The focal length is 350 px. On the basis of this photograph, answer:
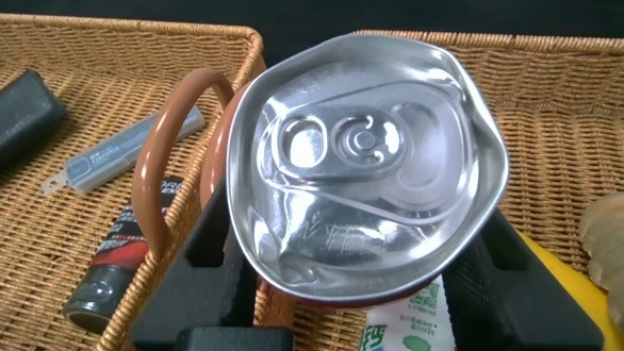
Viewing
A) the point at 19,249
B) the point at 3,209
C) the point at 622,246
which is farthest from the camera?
the point at 3,209

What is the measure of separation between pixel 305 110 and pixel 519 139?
24.8cm

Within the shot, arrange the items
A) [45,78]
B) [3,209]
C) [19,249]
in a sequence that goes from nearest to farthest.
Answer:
[19,249] → [3,209] → [45,78]

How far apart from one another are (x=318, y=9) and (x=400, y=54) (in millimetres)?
340

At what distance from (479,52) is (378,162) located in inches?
9.03

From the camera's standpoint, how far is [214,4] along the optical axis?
1.407 feet

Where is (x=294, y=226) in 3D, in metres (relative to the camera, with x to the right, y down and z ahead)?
(-0.004, 0.013, 0.088)

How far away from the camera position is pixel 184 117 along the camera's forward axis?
6.82 inches

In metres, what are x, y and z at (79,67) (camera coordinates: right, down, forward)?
(-0.262, -0.122, 0.391)

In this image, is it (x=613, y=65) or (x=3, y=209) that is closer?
(x=613, y=65)

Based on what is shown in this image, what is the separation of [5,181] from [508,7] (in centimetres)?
53.1

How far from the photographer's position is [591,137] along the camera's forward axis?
0.27 m

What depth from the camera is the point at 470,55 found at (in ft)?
0.88

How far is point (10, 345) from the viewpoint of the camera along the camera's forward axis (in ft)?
0.80

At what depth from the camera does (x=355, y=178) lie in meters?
0.09

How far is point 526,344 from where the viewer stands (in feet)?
0.24

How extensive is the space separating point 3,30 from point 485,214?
0.50 metres

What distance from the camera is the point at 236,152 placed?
0.10 metres

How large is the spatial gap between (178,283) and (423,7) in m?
0.39

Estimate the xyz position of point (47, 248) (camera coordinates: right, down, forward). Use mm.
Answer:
(-216, 60, 284)

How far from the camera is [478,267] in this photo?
0.09m

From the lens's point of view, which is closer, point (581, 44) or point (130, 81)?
point (581, 44)

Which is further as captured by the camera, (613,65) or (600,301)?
(613,65)
